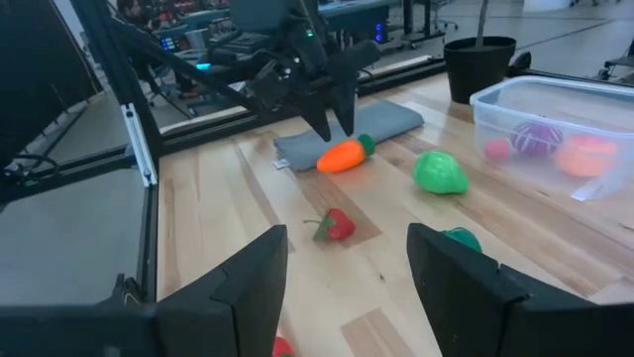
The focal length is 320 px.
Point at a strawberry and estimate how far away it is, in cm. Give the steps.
Position in the image: (335, 229)
Opposite edges: (319, 223), (353, 225)
Apparent span = sqrt((353 - 319)^2 + (225 - 223)^2) = 34 px
Real span ≈ 3.6 cm
Depth = focal length * real span / apparent span = 320 * 3.6 / 34 = 33.9 cm
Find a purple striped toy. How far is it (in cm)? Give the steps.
Position in the image: (536, 138)
Opposite edges: (511, 139), (562, 139)
Apparent span = 562 - 511 = 51 px
Real span ≈ 5.1 cm
Depth = focal length * real span / apparent span = 320 * 5.1 / 51 = 32.0 cm
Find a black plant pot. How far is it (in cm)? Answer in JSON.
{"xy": [476, 65], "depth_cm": 55.1}
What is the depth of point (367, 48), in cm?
35.8
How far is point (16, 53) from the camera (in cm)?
335.6
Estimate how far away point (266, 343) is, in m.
0.08
